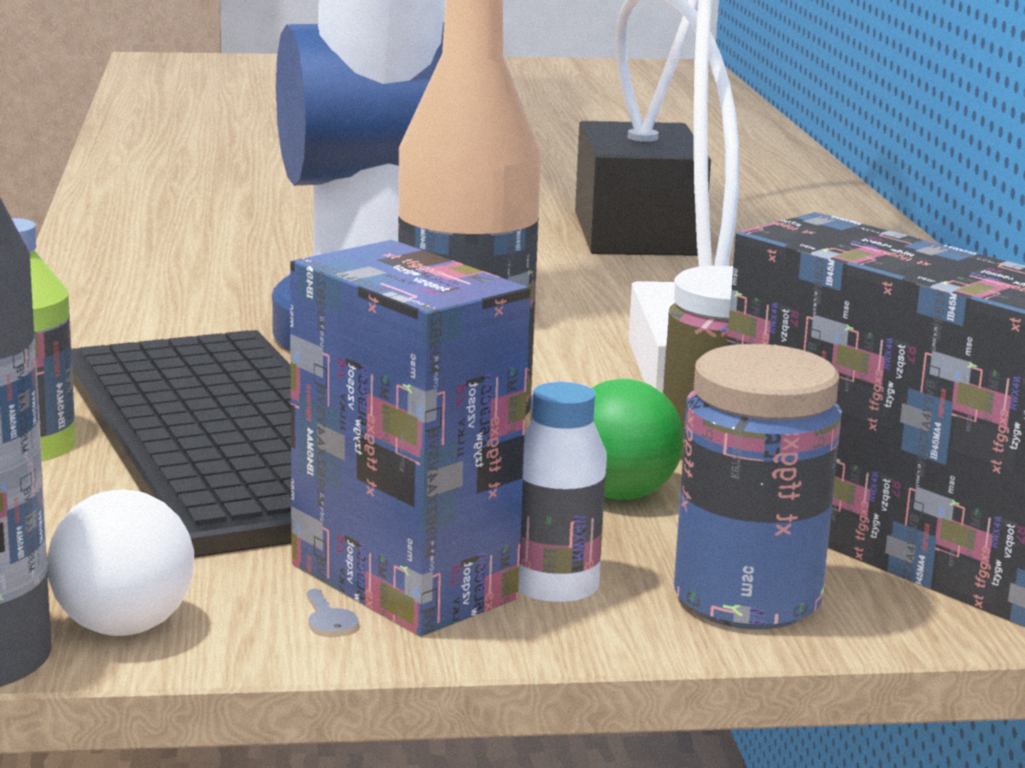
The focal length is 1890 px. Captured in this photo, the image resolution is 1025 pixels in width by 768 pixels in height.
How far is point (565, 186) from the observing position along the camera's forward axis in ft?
5.59

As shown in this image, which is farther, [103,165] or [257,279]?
[103,165]

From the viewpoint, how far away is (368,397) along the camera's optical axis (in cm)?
87.4

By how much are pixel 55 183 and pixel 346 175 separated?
1522mm

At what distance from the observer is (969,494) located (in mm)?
921

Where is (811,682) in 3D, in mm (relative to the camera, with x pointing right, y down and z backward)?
(138, 137, -869)

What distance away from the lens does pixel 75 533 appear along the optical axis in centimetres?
84.7

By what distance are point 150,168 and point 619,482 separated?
833mm

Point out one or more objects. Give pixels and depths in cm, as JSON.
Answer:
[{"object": "keyboard", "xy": [200, 430], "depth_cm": 107.3}, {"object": "key", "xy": [330, 617], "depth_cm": 89.4}]

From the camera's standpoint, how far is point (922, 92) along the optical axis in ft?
5.26

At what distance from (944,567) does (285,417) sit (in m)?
0.39

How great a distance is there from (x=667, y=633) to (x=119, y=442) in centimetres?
35.2

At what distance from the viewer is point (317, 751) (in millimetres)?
2215

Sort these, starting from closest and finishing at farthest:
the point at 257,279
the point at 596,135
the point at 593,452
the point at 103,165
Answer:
the point at 593,452 → the point at 257,279 → the point at 596,135 → the point at 103,165

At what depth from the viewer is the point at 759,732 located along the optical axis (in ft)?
7.07

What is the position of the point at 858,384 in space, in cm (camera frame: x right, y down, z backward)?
(17.5, 0.0, -95.5)

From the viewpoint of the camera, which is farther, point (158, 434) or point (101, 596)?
point (158, 434)

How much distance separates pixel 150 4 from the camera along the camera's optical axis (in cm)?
256.3
